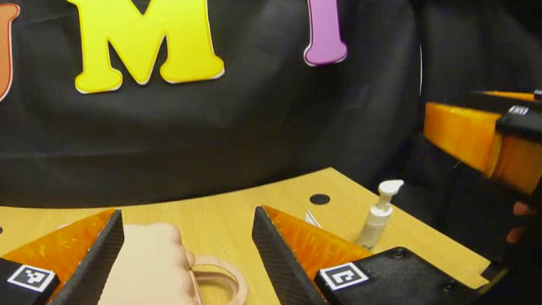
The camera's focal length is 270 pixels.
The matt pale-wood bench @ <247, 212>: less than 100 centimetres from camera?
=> yes
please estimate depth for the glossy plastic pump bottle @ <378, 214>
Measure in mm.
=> I'd say 446 millimetres.
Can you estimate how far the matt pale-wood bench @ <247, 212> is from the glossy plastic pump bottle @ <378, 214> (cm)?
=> That's roughly 32.3 centimetres.
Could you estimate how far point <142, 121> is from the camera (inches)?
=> Somewhere near 21.3 inches.
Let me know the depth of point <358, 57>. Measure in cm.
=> Looks like 74.3 centimetres.
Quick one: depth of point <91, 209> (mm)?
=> I'd estimate 577 millimetres.
